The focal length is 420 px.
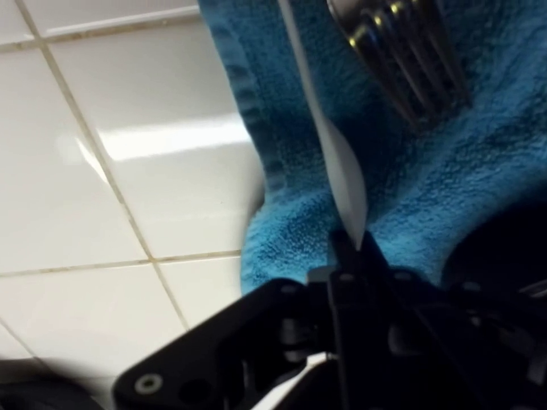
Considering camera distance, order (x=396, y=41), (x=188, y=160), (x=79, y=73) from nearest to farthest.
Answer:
(x=396, y=41)
(x=79, y=73)
(x=188, y=160)

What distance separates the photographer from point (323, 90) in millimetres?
144

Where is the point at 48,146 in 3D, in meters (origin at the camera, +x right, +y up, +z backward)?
(-0.092, 0.024, -0.171)

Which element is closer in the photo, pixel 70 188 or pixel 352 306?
pixel 352 306

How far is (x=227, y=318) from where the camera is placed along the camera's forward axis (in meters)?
0.106

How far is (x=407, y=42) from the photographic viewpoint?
131 millimetres

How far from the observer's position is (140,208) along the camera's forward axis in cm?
19.1

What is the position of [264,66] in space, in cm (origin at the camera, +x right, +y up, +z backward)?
(-0.3, 4.6, -13.9)

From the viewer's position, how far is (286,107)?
0.149 metres

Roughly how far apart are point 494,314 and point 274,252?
0.322ft

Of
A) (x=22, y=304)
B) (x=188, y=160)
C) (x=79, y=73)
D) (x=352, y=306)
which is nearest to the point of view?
(x=352, y=306)

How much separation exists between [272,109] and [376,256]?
0.064 metres

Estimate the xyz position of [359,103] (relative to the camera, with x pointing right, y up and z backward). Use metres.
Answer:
(0.030, 0.036, -0.148)

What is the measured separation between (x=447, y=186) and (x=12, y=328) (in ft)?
0.863

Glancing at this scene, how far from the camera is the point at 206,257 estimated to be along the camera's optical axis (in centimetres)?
21.0

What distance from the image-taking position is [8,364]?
28.9cm

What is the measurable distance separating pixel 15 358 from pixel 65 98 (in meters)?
0.215

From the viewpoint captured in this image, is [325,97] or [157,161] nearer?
[325,97]

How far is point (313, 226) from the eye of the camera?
0.581 ft

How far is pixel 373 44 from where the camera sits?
0.131 m

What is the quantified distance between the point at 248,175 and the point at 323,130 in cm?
4.5

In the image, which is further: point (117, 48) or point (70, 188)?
point (70, 188)

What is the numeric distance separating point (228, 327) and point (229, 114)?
8.6 cm
